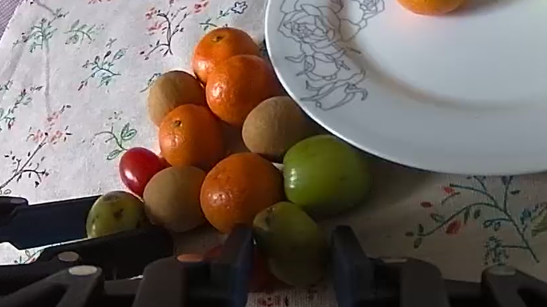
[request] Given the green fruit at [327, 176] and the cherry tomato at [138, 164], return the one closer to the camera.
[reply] The green fruit
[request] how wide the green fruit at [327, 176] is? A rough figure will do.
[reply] 3 cm
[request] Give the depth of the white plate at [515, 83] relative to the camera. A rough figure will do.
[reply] 18 cm
